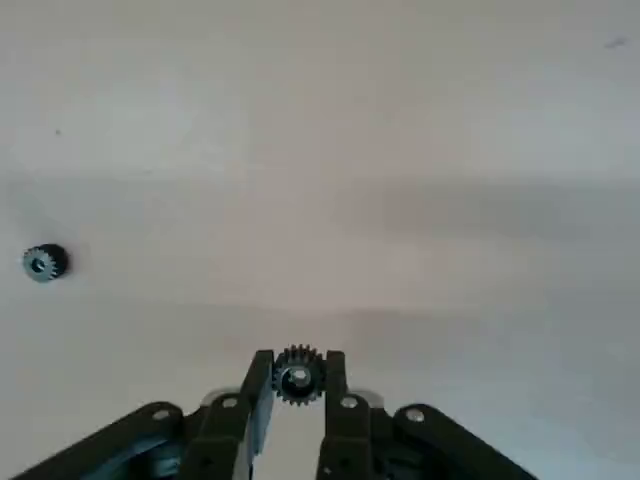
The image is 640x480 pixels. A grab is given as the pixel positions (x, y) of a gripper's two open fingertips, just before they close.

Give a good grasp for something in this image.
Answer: [[34, 228], [63, 295]]

